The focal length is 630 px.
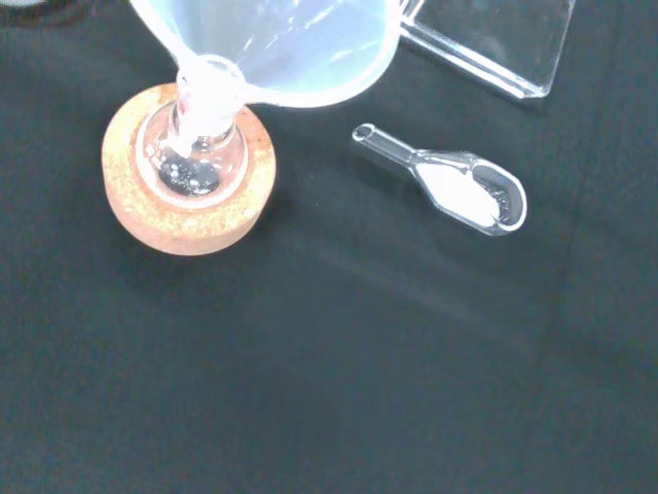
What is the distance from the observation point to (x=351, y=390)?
31.5 cm

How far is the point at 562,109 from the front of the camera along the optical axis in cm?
40.8

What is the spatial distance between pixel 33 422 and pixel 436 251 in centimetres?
21.6

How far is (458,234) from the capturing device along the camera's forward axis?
35.9 centimetres

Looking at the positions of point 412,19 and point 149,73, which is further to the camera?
point 412,19

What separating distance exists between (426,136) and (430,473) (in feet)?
0.617

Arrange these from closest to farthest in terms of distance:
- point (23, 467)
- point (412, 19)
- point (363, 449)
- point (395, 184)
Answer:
point (23, 467), point (363, 449), point (395, 184), point (412, 19)

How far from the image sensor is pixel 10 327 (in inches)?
10.99

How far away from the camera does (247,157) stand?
0.300 metres

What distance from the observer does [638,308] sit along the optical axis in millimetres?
380

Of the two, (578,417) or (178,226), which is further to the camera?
(578,417)

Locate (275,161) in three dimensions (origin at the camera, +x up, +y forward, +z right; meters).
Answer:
(0.043, 0.310, -0.028)

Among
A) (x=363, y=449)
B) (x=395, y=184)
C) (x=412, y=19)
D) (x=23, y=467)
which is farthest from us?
(x=412, y=19)

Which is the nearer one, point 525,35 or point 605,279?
point 605,279

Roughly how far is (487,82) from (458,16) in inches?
1.88

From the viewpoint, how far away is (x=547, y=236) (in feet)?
1.235

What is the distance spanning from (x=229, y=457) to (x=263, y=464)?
0.64 inches

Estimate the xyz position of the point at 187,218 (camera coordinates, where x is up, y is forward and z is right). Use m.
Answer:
(0.013, 0.289, -0.066)

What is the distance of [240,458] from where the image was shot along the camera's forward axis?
0.291 metres

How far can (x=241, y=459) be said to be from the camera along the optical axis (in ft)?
0.954

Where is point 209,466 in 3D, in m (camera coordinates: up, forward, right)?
(-0.099, 0.286, -0.055)

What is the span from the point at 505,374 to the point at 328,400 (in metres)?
0.101

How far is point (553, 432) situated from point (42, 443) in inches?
9.95
